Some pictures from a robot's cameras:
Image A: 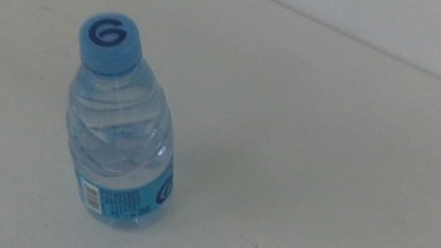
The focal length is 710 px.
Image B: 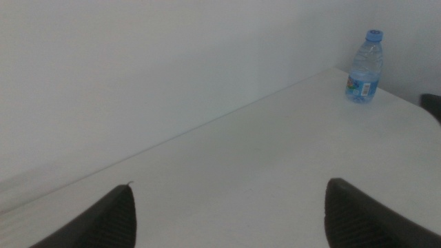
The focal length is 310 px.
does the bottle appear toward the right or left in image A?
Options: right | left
left
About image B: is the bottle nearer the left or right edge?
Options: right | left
right
